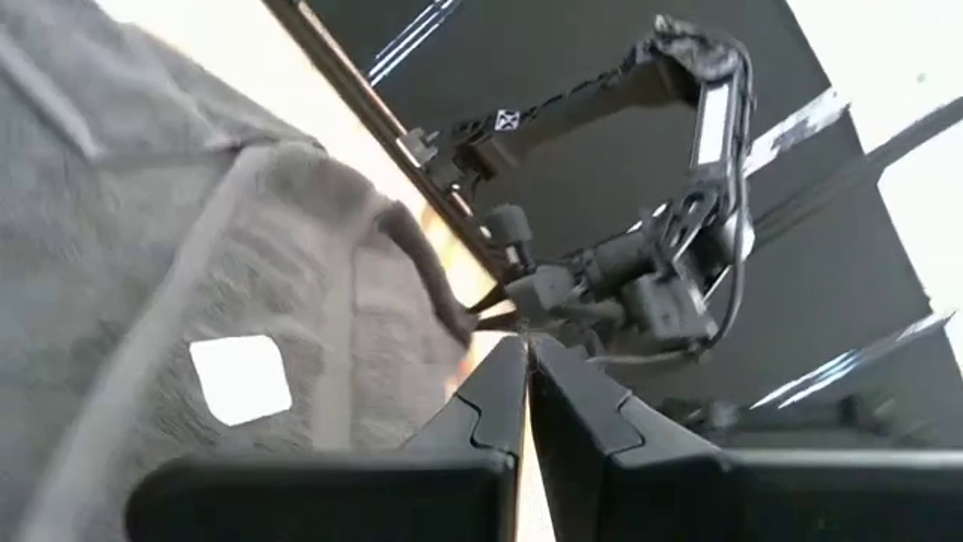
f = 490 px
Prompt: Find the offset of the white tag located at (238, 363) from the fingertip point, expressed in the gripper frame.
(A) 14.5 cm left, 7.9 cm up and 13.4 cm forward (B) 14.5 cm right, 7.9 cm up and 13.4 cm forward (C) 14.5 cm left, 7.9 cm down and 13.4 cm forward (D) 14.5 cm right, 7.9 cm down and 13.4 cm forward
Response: C

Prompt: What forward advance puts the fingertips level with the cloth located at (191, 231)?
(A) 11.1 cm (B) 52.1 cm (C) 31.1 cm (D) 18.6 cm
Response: D

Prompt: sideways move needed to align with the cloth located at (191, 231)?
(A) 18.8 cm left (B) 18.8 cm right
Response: A

